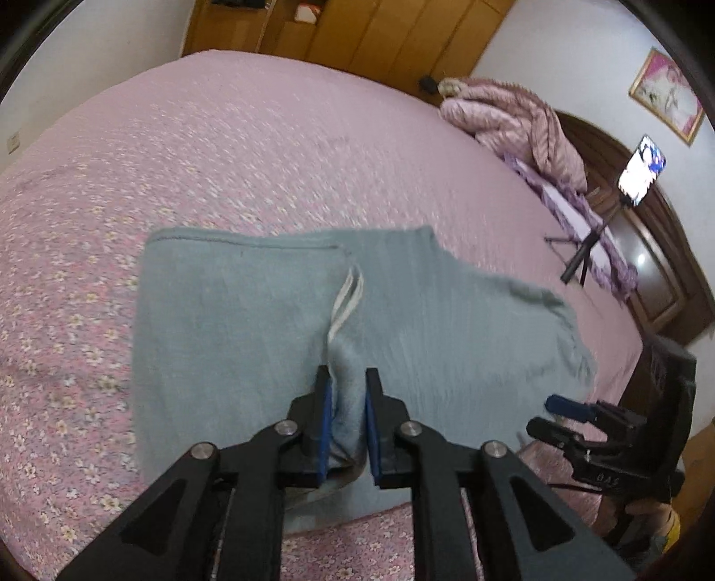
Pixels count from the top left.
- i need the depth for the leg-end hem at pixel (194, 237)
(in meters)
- around 0.146 m
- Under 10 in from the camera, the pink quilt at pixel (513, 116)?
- no
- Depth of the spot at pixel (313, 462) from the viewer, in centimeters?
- around 6.2 cm
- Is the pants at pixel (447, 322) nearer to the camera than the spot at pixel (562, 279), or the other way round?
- the pants at pixel (447, 322)
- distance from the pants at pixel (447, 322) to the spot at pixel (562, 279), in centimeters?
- around 42.0 cm
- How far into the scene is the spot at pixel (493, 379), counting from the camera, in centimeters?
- around 20.3 cm
